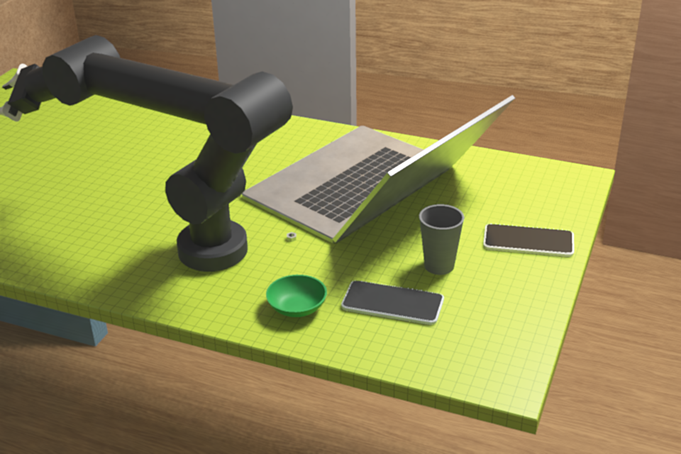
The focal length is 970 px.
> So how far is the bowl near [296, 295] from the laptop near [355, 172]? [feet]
1.3 feet
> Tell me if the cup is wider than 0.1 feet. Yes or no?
Yes
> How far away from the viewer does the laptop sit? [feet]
6.1 feet
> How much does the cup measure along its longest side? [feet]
0.4 feet
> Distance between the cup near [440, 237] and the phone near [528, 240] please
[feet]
0.7 feet
